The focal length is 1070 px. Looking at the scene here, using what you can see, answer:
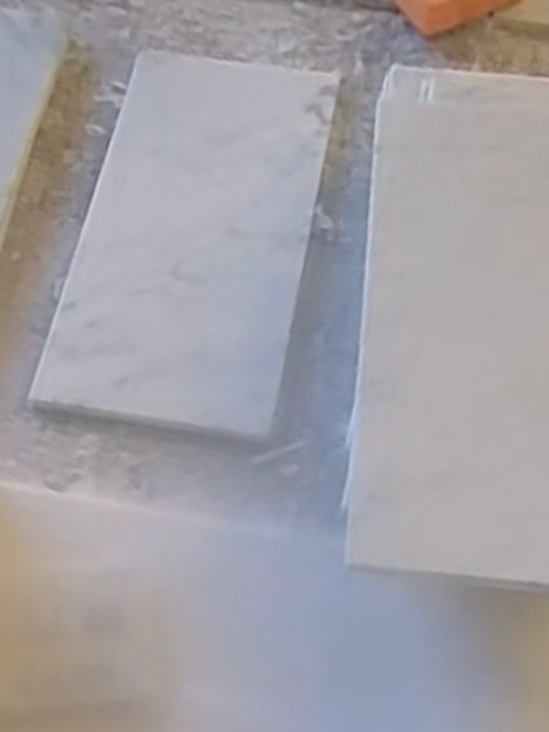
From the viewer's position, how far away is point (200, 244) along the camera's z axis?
27.86 inches

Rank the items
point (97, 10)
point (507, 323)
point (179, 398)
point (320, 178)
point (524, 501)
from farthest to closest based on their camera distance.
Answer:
point (97, 10) → point (320, 178) → point (179, 398) → point (507, 323) → point (524, 501)

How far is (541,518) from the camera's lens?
52.4cm

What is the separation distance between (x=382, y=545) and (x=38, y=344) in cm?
27.5

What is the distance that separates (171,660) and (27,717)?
79 millimetres

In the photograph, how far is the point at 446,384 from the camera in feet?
1.849

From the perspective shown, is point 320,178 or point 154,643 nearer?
point 154,643

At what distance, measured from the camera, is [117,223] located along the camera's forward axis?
71.3 centimetres

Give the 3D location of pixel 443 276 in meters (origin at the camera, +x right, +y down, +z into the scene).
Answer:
(0.093, -0.049, 0.599)

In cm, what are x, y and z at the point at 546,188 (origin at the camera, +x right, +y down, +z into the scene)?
(15.8, -10.3, 63.2)

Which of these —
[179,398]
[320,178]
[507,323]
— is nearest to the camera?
[507,323]

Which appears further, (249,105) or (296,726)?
(249,105)

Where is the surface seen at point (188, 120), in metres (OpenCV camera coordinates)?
(-0.061, -0.171, 0.755)

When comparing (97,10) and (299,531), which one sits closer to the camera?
(299,531)

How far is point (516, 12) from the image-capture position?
0.827 meters

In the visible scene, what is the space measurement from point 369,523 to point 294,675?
0.311ft

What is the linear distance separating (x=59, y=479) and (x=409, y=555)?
228 mm

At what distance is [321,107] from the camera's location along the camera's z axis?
774mm

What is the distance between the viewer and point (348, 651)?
56.2 centimetres

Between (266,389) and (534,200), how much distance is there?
0.194m

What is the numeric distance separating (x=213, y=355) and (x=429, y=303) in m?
0.151

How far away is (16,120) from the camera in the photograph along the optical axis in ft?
2.496

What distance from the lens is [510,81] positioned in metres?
0.697
